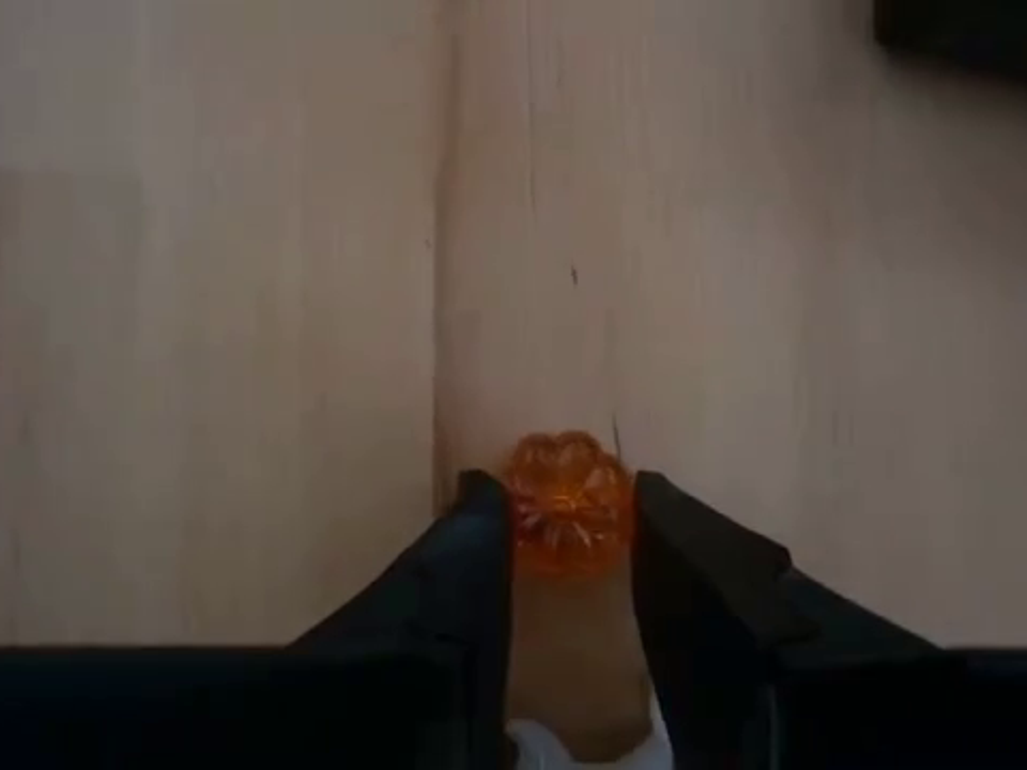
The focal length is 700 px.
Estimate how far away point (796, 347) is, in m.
0.128
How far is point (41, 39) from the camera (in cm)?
11.4
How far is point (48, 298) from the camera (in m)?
0.109
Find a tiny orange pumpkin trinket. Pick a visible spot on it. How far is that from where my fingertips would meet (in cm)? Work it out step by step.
Where the fingertips would meet: at (587, 512), depth ≈ 11.0 cm
Tiny orange pumpkin trinket: at (568, 480), depth ≈ 11.0 cm
Forward = object depth - fingertip depth = 11.0 - 11.0 = 0.0 cm
Right of the fingertips ≈ -0.3 cm
Down from the fingertips ≈ -0.5 cm
Straight-line distance = √(forward² + right² + down²) = √(0.0² + (-0.3)² + (-0.5)²) = 0.6 cm
